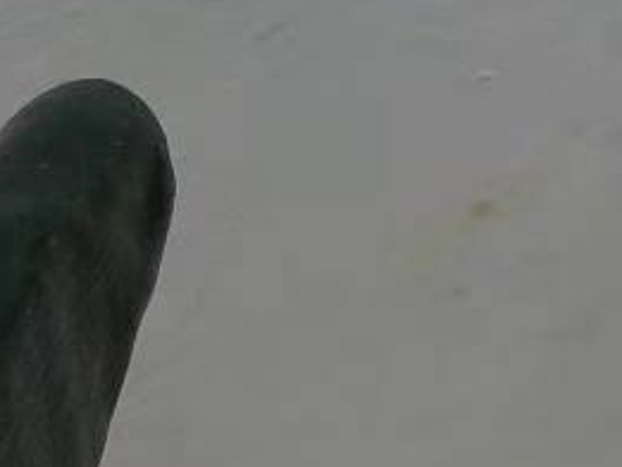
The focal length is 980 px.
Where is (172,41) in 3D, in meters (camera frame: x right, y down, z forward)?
(-0.040, -0.056, 0.280)

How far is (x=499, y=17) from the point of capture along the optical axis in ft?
0.991

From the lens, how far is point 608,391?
45.5 centimetres

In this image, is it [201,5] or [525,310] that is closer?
[201,5]

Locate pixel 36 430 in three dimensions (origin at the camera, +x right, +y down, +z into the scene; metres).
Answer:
(-0.019, 0.014, 0.073)

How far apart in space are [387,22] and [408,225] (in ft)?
0.280

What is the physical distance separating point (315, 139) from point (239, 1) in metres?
0.058

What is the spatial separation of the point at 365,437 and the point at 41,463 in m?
0.360

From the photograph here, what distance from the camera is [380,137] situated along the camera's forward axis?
0.322 metres

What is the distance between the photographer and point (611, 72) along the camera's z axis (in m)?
0.328

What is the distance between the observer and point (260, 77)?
0.969ft

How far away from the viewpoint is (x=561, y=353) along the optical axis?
426 mm

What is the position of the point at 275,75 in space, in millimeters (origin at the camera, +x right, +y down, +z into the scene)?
(-11, -49, 296)

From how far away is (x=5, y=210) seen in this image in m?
0.078

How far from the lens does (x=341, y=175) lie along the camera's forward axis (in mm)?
328

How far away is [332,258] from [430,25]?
9.6cm

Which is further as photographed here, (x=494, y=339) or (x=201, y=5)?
(x=494, y=339)

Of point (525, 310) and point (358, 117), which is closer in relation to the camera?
point (358, 117)

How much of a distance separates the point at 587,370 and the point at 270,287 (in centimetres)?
16.9

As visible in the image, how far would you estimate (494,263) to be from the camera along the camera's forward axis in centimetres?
37.7

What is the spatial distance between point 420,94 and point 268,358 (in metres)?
0.123
